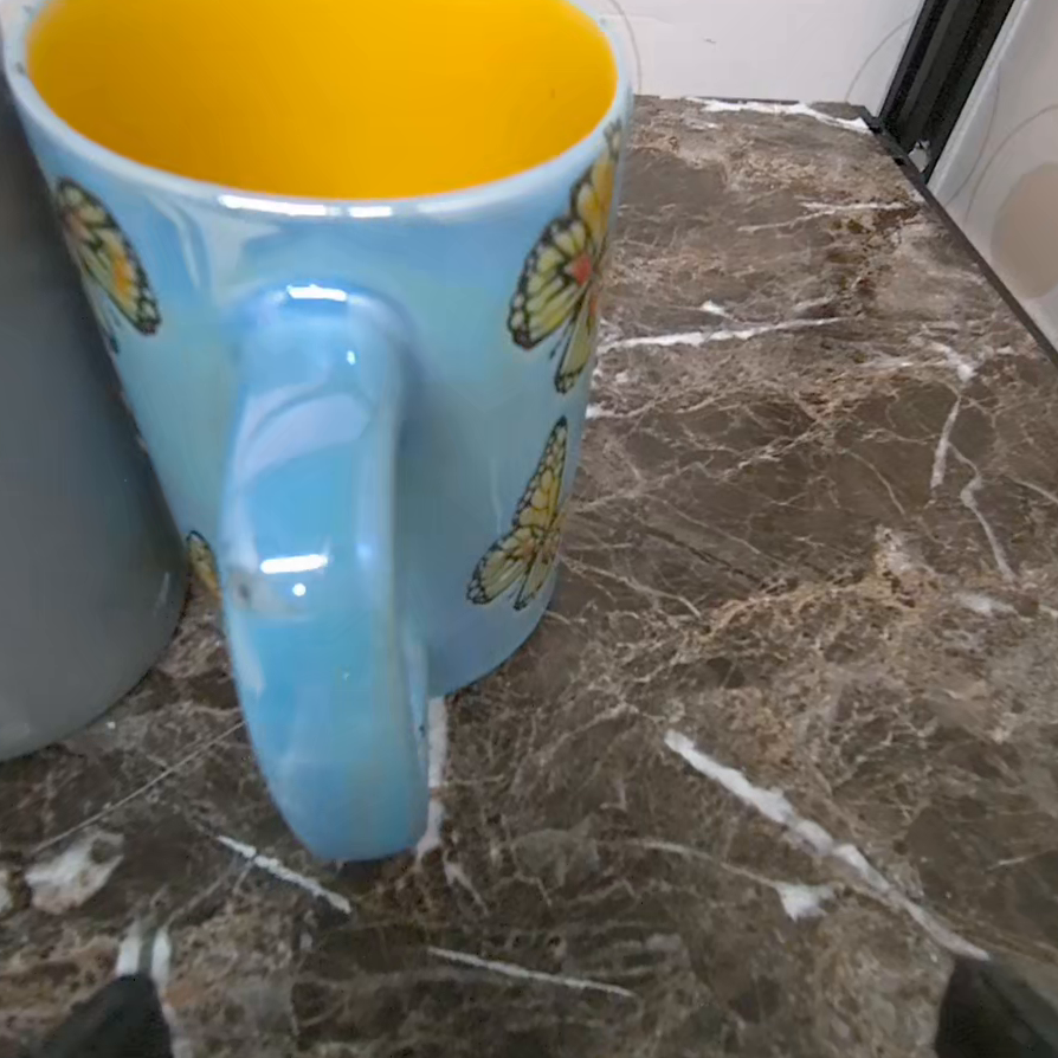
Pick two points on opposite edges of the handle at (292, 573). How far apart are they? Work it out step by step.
True size ≈ 1.8 cm
Edges: (222, 578), (396, 568)
Apparent size = √((396 - 222)² + (578 - 568)²) = 174 px
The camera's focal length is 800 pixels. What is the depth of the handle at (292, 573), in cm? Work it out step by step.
Distance from the camera = focal length · true size / apparent size = 800 · 1.8 / 174 = 8.3 cm
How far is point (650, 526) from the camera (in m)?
0.219
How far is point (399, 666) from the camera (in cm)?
8.8
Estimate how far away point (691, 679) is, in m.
0.193
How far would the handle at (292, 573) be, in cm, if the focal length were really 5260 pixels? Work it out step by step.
Distance from the camera = focal length · true size / apparent size = 5260 · 1.8 / 174 = 54.4 cm
